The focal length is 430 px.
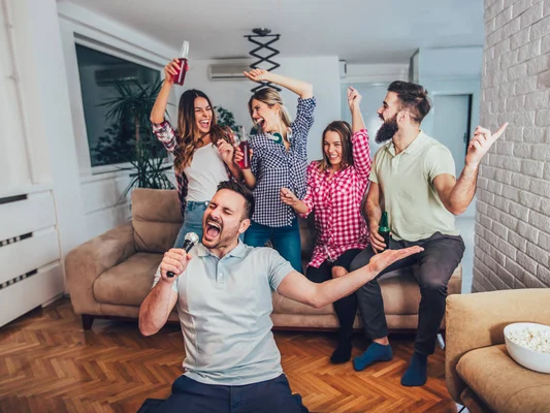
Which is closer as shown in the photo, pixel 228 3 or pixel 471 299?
pixel 471 299

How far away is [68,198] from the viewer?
127 inches

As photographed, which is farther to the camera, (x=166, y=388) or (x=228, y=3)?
(x=228, y=3)

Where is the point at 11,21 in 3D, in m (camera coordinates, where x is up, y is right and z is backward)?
(1.22, -1.74, -2.83)

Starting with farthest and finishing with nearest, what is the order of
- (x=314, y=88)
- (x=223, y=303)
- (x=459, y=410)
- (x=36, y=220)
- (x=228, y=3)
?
(x=314, y=88), (x=228, y=3), (x=36, y=220), (x=459, y=410), (x=223, y=303)

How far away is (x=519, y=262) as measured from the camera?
2058mm

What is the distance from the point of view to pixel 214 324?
1.36 metres

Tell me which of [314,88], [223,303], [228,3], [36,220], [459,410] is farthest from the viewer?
[314,88]

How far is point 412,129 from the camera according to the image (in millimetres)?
2186

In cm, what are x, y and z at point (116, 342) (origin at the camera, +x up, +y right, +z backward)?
(-80, -93, -251)

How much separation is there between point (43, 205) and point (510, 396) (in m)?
2.92

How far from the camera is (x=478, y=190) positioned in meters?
2.53

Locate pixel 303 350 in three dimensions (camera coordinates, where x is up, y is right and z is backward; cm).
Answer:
(-79, 16, -233)

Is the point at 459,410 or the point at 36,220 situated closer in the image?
the point at 459,410

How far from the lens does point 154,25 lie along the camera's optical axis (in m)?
4.27

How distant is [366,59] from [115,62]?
12.6 ft

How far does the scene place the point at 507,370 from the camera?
1.35m

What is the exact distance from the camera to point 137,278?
2495mm

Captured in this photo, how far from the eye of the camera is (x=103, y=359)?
2.32 metres

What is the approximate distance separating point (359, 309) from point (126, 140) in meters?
3.17

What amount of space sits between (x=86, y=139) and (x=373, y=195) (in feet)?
8.78

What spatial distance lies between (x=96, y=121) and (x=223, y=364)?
3.32 m

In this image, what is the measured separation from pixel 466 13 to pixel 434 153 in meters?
2.74
